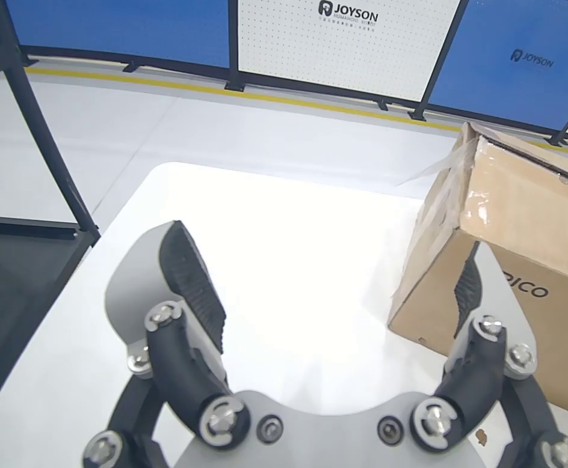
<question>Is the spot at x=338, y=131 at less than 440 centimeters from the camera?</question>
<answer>Yes</answer>
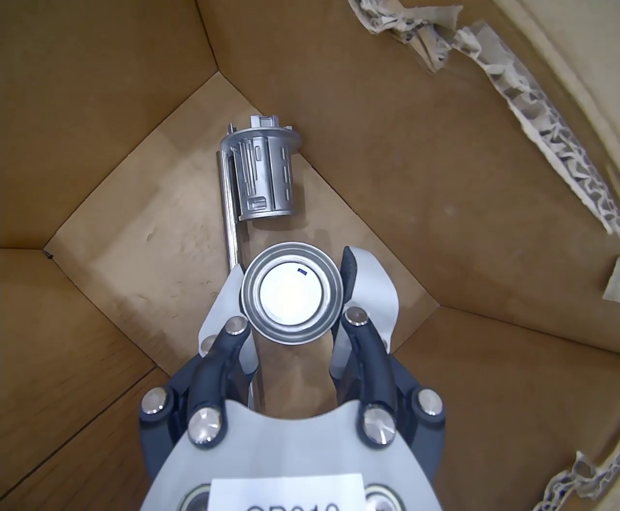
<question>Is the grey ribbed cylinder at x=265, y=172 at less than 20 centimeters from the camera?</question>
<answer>Yes</answer>
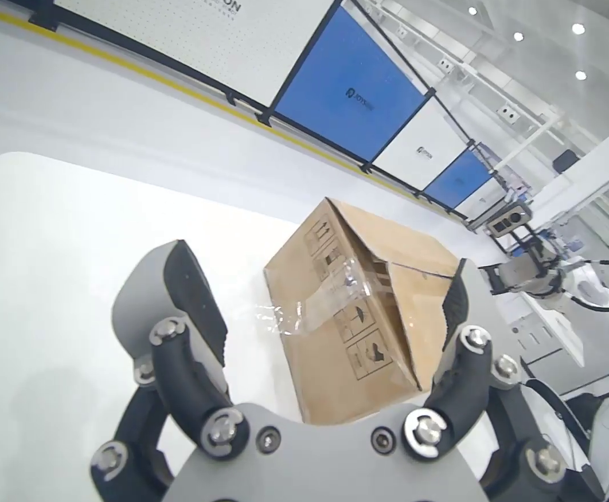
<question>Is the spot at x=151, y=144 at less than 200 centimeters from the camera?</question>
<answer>Yes</answer>
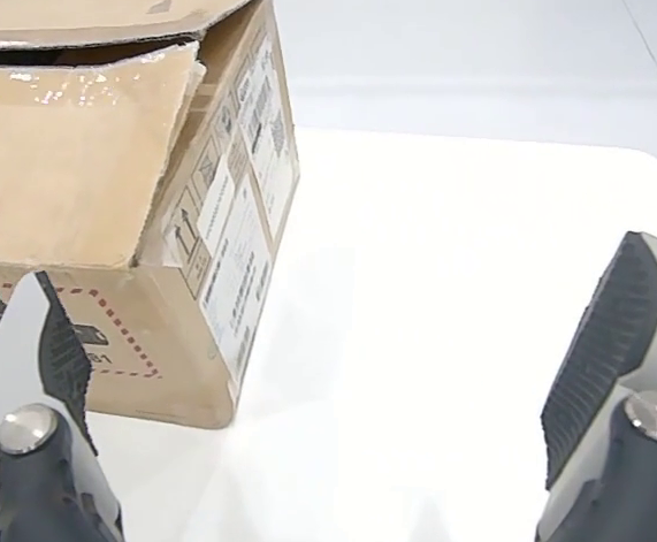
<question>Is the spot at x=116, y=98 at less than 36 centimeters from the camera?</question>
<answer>Yes</answer>
